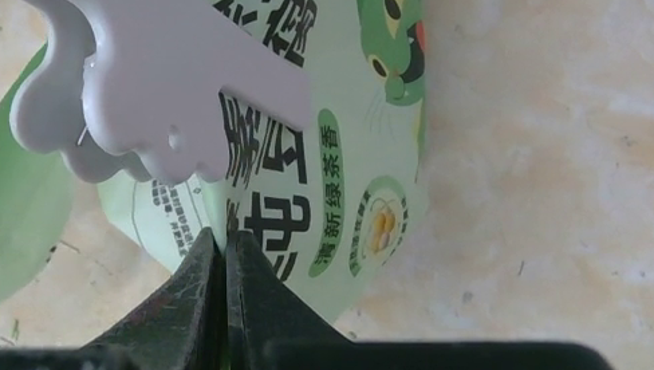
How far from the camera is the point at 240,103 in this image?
150 mm

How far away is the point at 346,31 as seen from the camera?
19.9 centimetres

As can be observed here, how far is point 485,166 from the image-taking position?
12.46 inches

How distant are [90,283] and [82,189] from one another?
0.055 m

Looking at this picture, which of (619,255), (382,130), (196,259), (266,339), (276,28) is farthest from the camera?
(619,255)

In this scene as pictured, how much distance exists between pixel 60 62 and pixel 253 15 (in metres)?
0.064

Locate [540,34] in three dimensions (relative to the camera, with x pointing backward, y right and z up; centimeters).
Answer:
(-31.9, 11.1, 8.0)

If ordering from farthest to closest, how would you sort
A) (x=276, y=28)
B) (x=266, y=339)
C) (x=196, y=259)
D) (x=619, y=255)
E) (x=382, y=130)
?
1. (x=619, y=255)
2. (x=382, y=130)
3. (x=276, y=28)
4. (x=196, y=259)
5. (x=266, y=339)

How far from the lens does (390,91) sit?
9.00 inches

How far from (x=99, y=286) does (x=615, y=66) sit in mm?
303

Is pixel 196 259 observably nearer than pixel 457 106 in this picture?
Yes

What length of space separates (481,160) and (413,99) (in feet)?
0.284

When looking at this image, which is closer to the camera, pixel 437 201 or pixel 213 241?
pixel 213 241

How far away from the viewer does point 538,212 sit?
1.031 feet

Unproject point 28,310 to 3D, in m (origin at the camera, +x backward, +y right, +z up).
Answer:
(-0.324, -0.176, -0.074)

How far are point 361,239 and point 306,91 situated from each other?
0.066 metres

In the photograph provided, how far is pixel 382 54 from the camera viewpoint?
222 mm

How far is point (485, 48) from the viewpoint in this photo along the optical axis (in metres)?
0.320

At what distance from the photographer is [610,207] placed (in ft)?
1.027

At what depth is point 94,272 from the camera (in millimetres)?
323

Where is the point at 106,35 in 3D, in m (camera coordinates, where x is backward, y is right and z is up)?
(-0.108, -0.043, 0.029)

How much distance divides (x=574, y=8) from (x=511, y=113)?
0.064 m

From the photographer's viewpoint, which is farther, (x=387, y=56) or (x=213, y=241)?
(x=387, y=56)
